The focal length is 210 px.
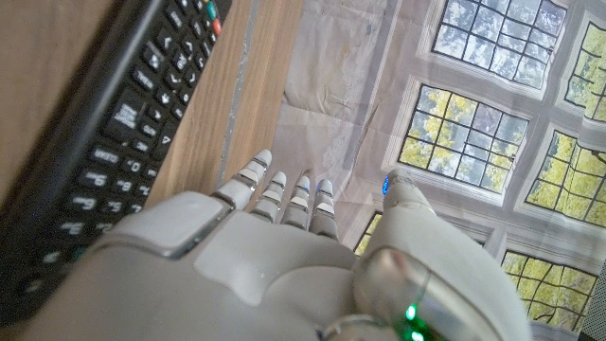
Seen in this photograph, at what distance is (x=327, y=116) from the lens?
1.568ft

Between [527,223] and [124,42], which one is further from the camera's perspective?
[527,223]

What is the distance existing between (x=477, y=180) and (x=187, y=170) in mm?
586

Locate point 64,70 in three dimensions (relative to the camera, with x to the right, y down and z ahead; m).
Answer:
(-0.086, -0.035, 0.075)

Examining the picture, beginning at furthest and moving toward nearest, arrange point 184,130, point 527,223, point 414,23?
point 527,223, point 414,23, point 184,130

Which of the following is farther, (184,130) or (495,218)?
(495,218)

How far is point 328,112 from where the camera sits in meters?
0.477

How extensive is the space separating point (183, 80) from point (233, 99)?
11.7 centimetres

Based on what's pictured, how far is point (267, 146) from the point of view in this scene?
0.438m

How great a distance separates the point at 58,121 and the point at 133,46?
0.037 m

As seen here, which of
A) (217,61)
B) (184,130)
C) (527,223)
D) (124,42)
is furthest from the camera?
(527,223)

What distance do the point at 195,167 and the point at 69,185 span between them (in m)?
0.108

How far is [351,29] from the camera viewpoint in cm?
46.4

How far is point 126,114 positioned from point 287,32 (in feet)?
1.250

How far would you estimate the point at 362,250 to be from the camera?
50.0cm

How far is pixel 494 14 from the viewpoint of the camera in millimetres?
452

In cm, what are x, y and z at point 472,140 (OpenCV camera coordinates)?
(37.6, -7.8, 47.6)

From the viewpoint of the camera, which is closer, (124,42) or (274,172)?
(124,42)

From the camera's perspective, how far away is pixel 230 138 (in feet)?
0.778

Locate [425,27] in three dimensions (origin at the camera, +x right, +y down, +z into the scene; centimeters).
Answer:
(25.6, -29.9, 45.3)

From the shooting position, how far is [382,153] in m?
0.478

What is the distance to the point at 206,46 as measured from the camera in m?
0.117

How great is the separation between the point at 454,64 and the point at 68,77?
23.29 inches
